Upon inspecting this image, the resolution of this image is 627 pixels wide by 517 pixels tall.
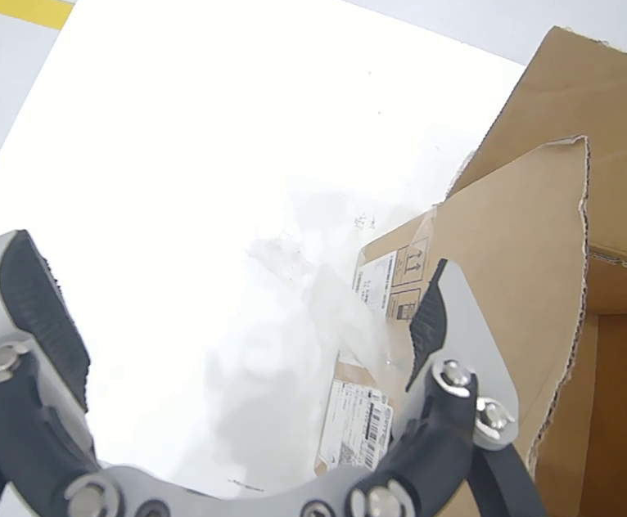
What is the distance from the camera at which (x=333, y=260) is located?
1.443 feet

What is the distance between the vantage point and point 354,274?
1.453ft

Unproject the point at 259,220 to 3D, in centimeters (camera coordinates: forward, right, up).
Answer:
(42.6, -5.9, 4.2)

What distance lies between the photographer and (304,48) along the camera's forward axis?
475mm

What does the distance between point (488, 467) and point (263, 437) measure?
342mm

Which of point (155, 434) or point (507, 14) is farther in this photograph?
point (507, 14)

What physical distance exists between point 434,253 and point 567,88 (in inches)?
4.89

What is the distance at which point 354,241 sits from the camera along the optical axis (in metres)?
0.45

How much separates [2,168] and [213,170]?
0.23m

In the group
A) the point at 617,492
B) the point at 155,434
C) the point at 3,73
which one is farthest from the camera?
the point at 3,73

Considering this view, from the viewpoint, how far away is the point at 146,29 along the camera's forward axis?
0.43 meters

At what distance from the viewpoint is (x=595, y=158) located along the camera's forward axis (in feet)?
0.91

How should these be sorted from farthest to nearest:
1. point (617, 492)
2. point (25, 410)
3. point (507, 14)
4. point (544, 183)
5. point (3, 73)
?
point (507, 14) > point (3, 73) > point (617, 492) > point (544, 183) > point (25, 410)

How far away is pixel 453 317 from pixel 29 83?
1.29m

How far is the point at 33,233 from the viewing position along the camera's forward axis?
36.0 centimetres

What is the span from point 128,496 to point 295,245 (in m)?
0.38

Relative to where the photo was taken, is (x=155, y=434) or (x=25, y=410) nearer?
(x=25, y=410)

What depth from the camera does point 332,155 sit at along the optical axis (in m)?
0.46

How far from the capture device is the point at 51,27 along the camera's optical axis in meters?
0.99

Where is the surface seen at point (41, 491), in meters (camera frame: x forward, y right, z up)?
(0.060, -0.046, -0.041)

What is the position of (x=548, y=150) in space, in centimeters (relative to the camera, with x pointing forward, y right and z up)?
(21.0, 11.5, 5.4)

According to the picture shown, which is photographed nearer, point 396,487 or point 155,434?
point 396,487

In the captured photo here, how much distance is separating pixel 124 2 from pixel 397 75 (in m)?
0.35
